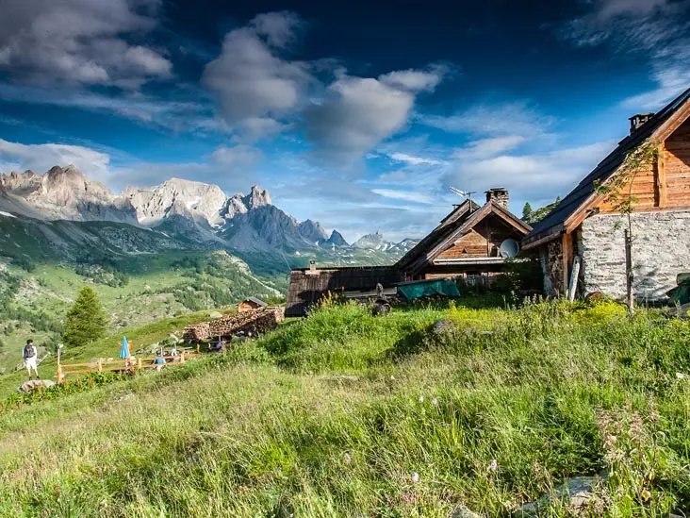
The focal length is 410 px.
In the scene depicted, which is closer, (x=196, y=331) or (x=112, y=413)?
(x=112, y=413)

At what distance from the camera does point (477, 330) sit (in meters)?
9.50

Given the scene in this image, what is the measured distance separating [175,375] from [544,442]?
45.5ft

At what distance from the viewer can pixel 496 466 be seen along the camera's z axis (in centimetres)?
303

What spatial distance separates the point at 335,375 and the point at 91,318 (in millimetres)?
78074

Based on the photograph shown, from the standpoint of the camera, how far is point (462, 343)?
9.09 m

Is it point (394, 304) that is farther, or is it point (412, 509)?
point (394, 304)

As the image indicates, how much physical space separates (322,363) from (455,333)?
12.0 ft

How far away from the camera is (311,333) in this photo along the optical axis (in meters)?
13.9

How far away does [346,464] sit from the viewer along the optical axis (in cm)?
372

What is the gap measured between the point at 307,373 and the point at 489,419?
6668 mm

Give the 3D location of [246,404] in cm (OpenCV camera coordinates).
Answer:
(-152, 225, 641)

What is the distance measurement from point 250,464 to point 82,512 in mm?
1703

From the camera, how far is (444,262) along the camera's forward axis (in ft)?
75.8

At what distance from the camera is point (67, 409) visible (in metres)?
13.8

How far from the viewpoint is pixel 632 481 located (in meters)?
2.56

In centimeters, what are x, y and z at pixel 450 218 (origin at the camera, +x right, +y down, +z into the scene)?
(741, -286, 2920)

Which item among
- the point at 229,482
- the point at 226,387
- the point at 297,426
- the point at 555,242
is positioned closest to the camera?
the point at 229,482

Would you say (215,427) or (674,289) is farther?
(674,289)

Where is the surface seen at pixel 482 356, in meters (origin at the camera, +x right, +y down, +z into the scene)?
(2.41, 1.71, 7.27)

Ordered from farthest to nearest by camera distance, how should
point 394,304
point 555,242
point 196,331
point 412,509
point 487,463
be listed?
point 196,331, point 394,304, point 555,242, point 487,463, point 412,509

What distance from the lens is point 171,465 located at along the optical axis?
480 centimetres

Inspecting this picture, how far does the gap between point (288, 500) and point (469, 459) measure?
60.1 inches
